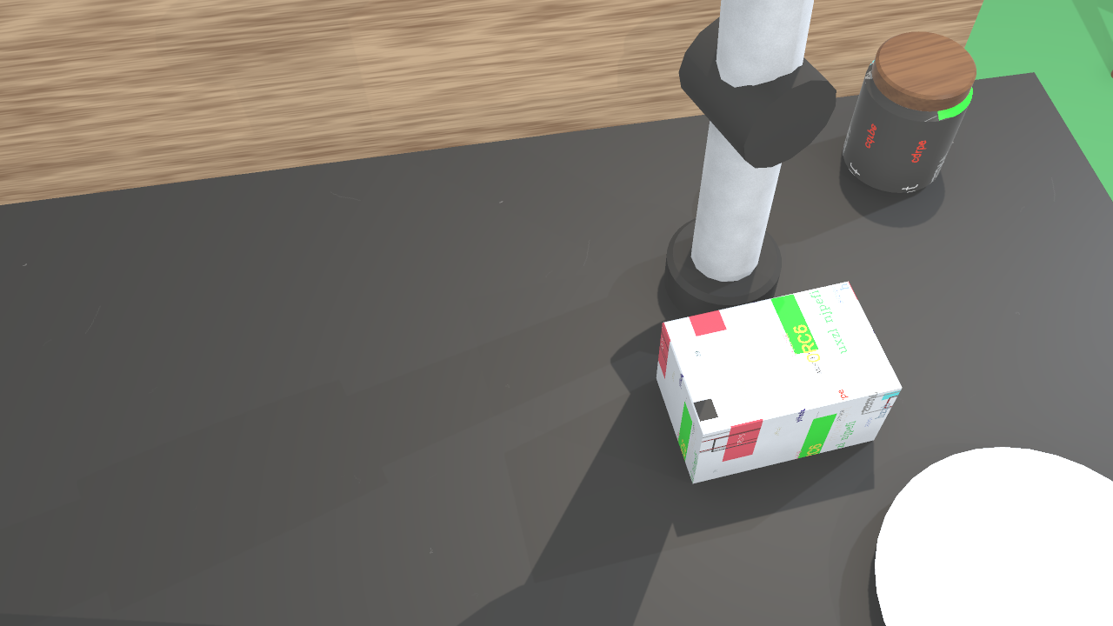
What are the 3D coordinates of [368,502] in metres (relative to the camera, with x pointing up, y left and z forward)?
(-0.120, 0.120, 0.624)

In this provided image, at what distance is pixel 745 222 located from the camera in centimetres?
61.5

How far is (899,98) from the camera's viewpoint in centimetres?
67.8

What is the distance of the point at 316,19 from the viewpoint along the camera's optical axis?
81.5cm

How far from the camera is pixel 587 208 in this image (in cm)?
75.3

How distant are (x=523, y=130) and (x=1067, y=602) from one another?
614 mm

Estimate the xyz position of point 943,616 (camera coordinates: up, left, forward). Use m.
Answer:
(-0.176, -0.225, 0.570)

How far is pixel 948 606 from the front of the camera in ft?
1.880

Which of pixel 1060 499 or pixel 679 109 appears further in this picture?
pixel 679 109

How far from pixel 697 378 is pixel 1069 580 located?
0.817 ft

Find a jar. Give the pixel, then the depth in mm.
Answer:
(909, 111), 683 mm

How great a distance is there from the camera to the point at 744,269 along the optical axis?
2.170 feet

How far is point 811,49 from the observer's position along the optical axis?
92.5 cm

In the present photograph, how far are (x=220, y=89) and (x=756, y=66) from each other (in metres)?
0.536

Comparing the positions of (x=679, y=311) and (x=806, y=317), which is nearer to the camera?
(x=806, y=317)

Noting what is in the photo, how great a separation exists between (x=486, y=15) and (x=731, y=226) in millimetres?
341

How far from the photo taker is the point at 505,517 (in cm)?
61.5

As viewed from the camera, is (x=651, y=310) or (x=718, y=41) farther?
(x=651, y=310)
